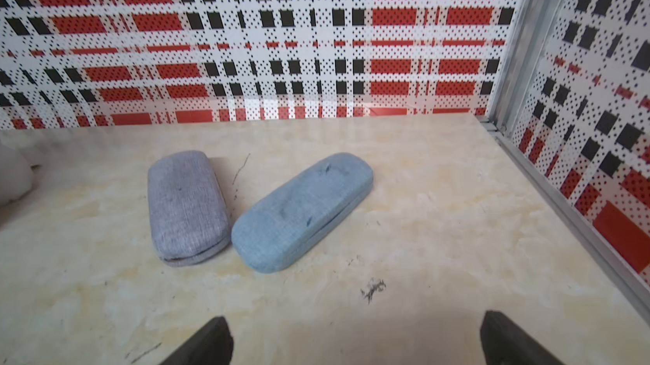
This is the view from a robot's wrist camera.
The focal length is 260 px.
Question: For a 12 centimeters opening, is the blue case at (301,212) narrow enough? Reply YES or NO.
Answer: YES

Question: How much is the distance from the purple-grey case at (186,208) to the blue case at (301,212)? Give it in centimetres. No need to be exact. Just the number.
Answer: 11

Question: Guess how far the purple-grey case at (186,208) is from the lens. Give it in centimetres. No need to be exact. Just the number.
Answer: 24

